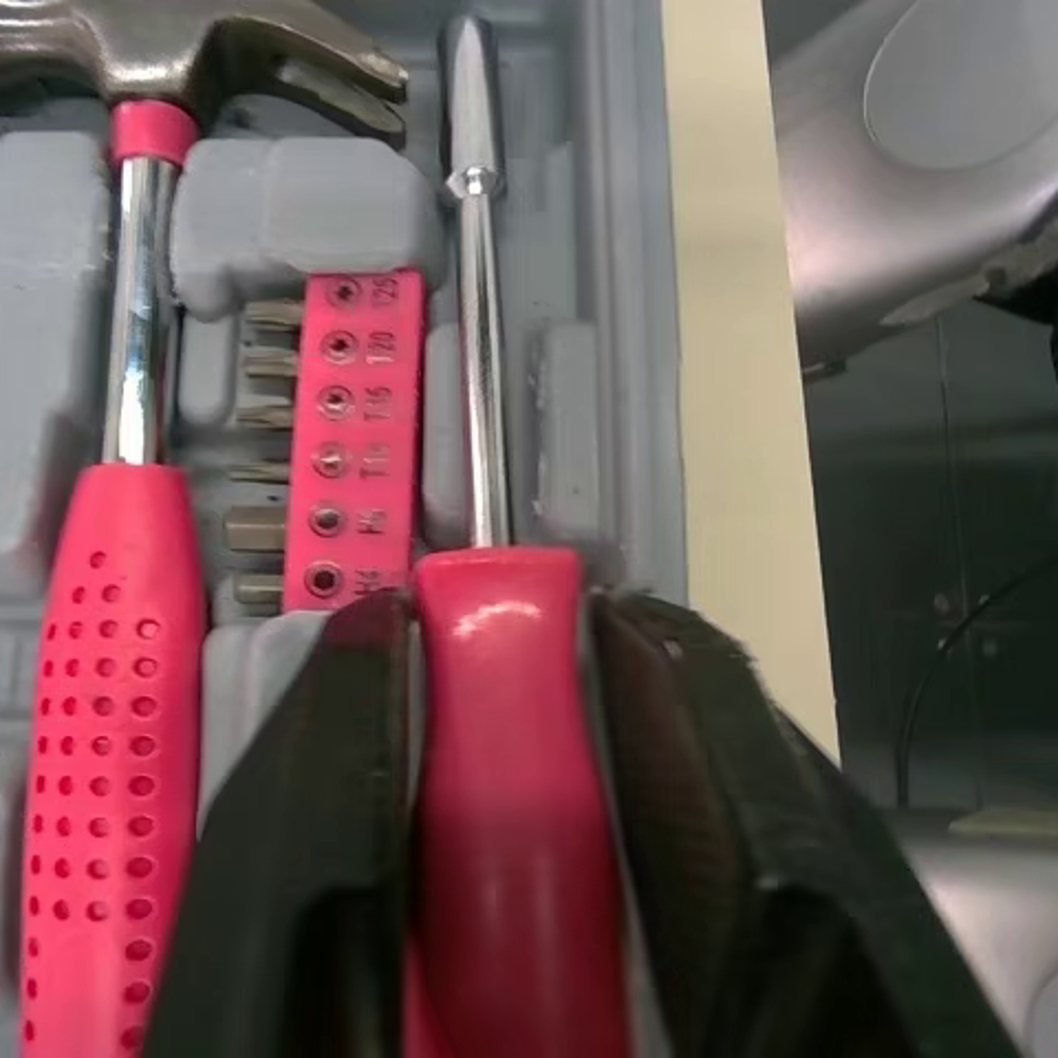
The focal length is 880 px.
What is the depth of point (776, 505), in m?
0.127
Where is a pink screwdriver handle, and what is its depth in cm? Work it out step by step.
Location: (113, 759)
Edge pixels: (32, 756), (197, 769)
Apparent size = √((197 - 32)² + (769 - 756)²) = 166 px
Physical size ≈ 2.0 cm
Depth = focal length · physical size / apparent size = 880 · 2.0 / 166 = 10.6 cm
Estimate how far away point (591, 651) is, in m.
0.092
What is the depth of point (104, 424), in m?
0.117
